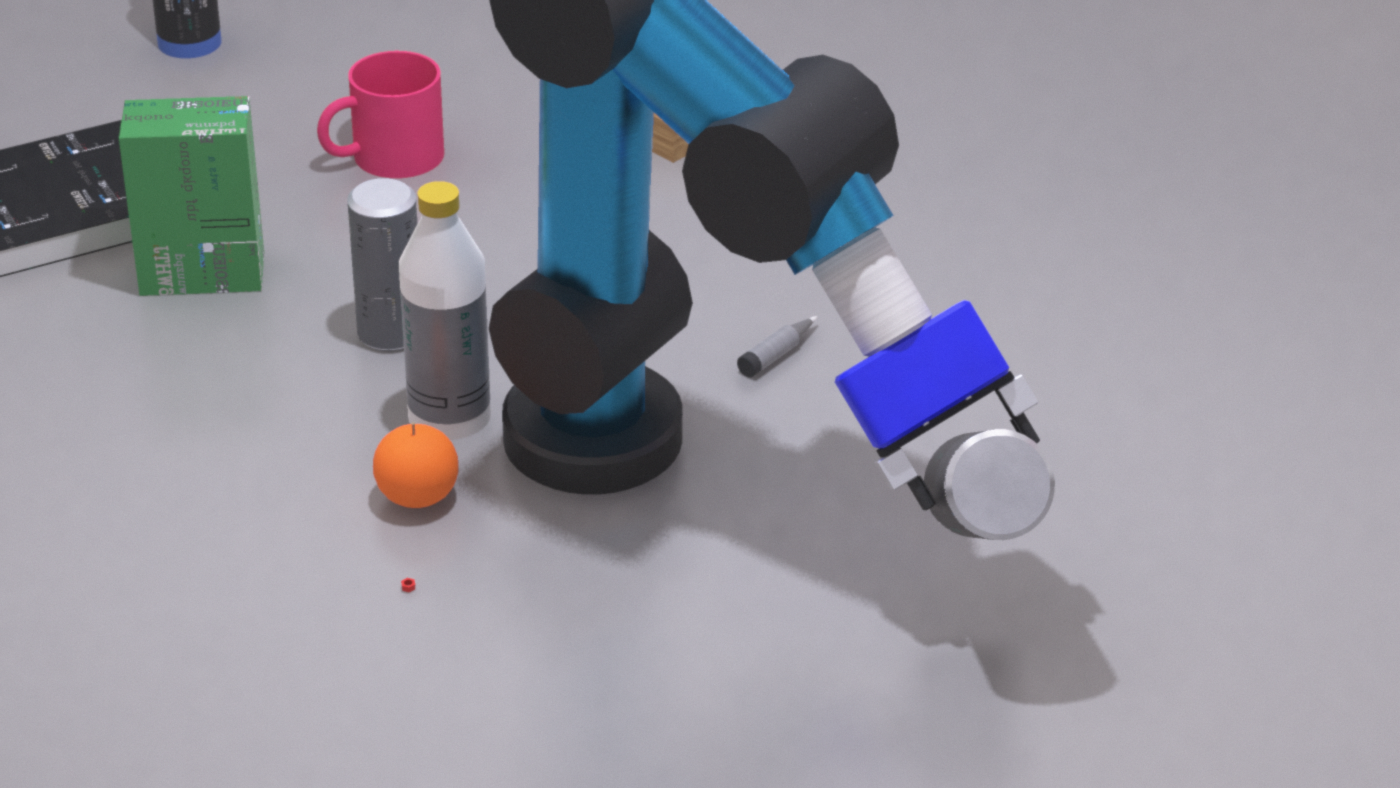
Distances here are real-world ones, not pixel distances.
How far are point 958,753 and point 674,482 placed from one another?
0.35 meters

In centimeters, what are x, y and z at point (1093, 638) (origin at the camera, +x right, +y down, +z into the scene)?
(27.6, 17.1, 196.0)

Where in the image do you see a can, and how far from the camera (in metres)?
(379, 257), 2.167 metres

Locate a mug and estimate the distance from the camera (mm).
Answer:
(391,115), 2393 mm

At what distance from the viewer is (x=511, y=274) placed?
7.593 feet

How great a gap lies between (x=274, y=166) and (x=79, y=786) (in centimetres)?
76.5

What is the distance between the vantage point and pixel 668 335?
6.793ft

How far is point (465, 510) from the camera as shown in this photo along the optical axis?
2.07 m

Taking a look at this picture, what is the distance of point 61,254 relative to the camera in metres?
2.32

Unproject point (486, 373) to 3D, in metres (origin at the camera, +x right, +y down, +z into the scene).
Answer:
(-0.162, -0.016, 2.124)

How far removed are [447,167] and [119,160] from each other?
281mm

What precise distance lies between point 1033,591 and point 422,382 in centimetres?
48.4

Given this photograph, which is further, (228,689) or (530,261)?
(530,261)

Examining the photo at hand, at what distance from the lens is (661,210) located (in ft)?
7.86

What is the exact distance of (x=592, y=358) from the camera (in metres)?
2.00

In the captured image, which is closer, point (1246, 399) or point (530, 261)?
point (1246, 399)

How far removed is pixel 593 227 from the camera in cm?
196.7

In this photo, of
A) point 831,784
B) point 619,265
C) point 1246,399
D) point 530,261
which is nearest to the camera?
point 831,784

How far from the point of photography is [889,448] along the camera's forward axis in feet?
6.24
